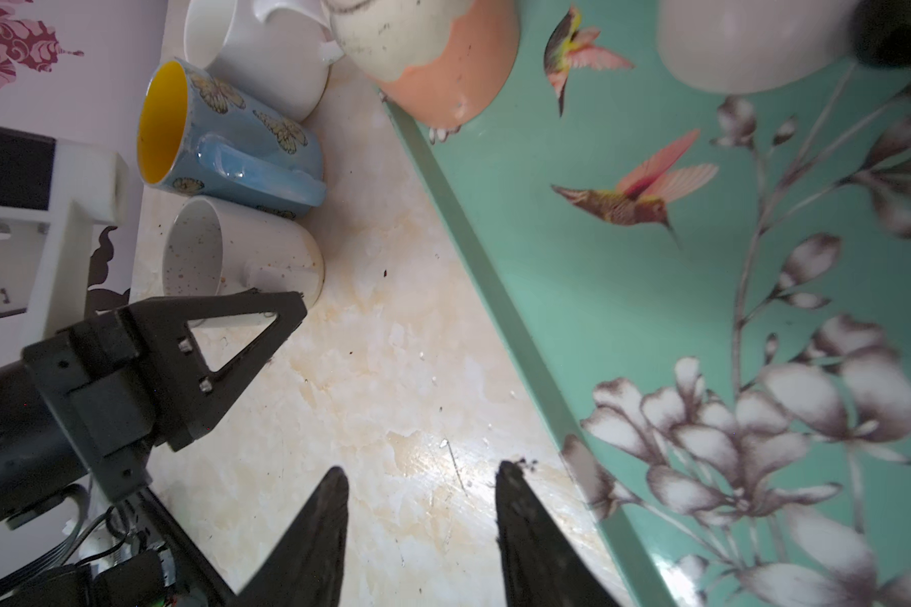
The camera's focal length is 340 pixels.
<question>In the camera image, is the tray seen at column 752, row 496 up or down from the mug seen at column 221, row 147?
[a] up [b] down</question>
<answer>[b] down</answer>
<question>Which direction must the handle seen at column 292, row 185 be moved, horizontally, to be centred in the photograph?
[a] left [b] right</question>
<answer>[b] right</answer>
<question>Which way across the photo must the handle be dragged so that it reaches the tray seen at column 752, row 496? Select right or left.
[a] left [b] right</question>
<answer>[b] right</answer>
<question>Direction check: does moving the tray seen at column 752, row 496 to the mug mean going left or right in the image?
[a] left [b] right</question>
<answer>[a] left</answer>
